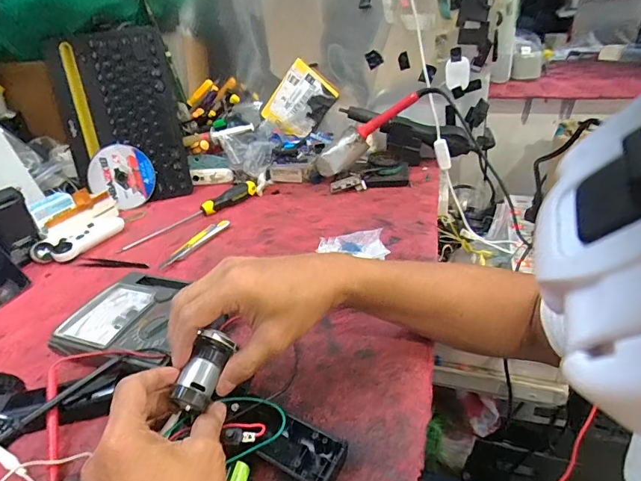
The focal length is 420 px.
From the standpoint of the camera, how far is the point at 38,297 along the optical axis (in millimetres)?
550

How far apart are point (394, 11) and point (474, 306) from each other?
58.2 centimetres

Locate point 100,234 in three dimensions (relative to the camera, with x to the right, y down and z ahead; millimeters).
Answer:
(-342, -9, 654)

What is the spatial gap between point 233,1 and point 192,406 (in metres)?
0.935

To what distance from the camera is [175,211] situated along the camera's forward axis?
736 mm

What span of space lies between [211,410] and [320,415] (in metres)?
0.093

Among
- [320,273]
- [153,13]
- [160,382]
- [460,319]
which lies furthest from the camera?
[153,13]

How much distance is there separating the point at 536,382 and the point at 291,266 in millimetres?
443

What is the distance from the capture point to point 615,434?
0.708 m

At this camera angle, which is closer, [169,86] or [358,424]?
[358,424]

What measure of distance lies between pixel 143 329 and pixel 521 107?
32.45 inches

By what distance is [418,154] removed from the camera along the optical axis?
31.73 inches

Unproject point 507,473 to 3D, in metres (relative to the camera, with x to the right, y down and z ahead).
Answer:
(0.315, 0.393, 0.709)

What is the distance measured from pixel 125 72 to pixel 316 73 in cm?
33.9

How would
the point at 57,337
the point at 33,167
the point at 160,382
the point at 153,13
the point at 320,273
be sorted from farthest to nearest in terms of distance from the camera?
the point at 153,13
the point at 33,167
the point at 57,337
the point at 320,273
the point at 160,382

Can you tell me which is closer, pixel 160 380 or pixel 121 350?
pixel 160 380

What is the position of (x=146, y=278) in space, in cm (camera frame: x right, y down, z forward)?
(-21.0, 4.7, 50.8)

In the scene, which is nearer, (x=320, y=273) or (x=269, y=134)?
(x=320, y=273)

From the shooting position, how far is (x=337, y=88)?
81.4cm

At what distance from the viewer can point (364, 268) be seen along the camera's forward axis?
350 mm

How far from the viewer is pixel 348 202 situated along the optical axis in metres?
0.696

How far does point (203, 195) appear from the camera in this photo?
2.591 feet

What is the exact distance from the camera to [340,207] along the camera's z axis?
0.685 meters
